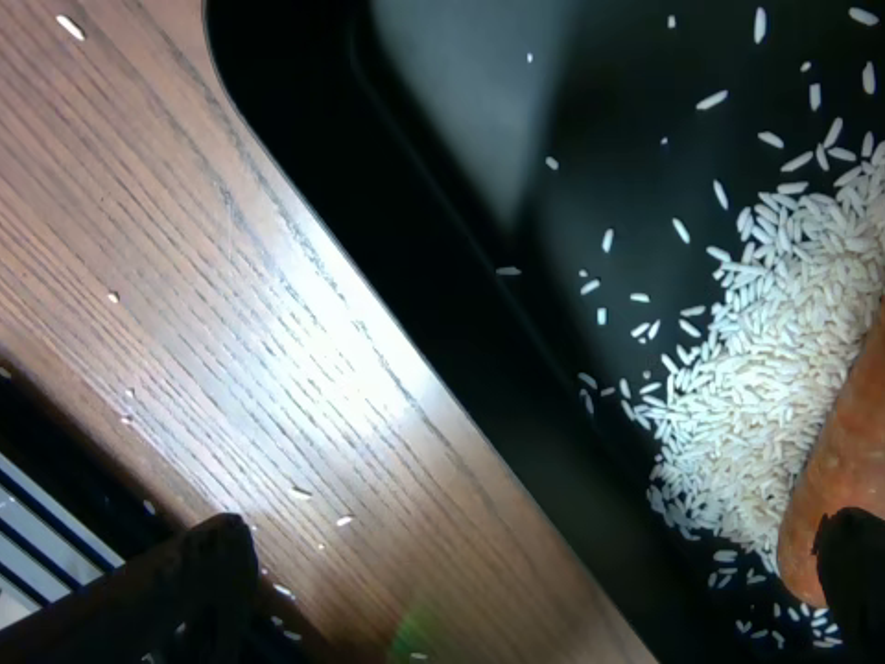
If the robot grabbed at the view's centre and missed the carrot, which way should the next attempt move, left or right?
right
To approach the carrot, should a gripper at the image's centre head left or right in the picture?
right
